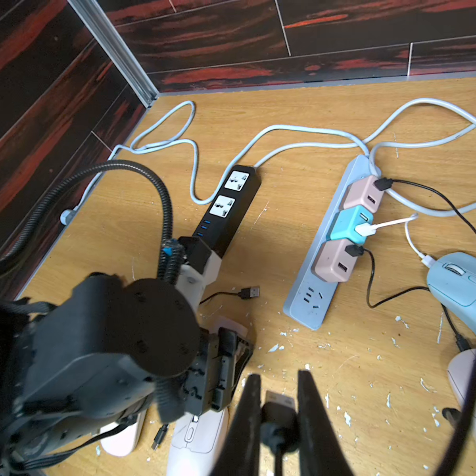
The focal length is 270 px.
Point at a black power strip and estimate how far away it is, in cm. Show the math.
Location: (222, 219)
Edge pixels: (214, 198), (243, 216)
Size in pixels = √((243 - 214)² + (216 - 198)²) = 34 px
Actual size ≈ 5.6 cm
Depth = focal length × actual size / size in pixels = 270 × 5.6 / 34 = 44.5 cm
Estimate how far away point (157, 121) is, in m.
0.672
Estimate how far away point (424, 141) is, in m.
0.401
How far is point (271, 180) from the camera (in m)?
0.460
